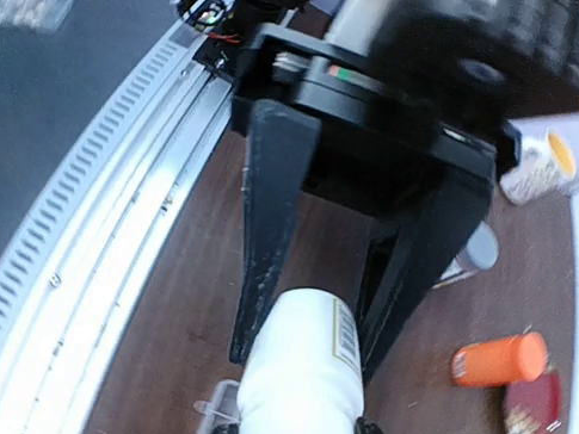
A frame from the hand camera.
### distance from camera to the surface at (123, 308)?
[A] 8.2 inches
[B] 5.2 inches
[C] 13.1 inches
[C] 13.1 inches

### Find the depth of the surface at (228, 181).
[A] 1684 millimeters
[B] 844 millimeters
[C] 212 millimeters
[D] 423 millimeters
[D] 423 millimeters

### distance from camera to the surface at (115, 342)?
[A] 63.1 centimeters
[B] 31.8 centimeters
[B] 31.8 centimeters

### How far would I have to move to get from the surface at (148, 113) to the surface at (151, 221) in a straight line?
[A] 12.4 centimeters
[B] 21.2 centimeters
[A] 12.4 centimeters

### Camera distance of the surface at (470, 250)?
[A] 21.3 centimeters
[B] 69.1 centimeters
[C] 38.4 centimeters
[C] 38.4 centimeters

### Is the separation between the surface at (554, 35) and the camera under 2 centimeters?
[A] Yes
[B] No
[B] No

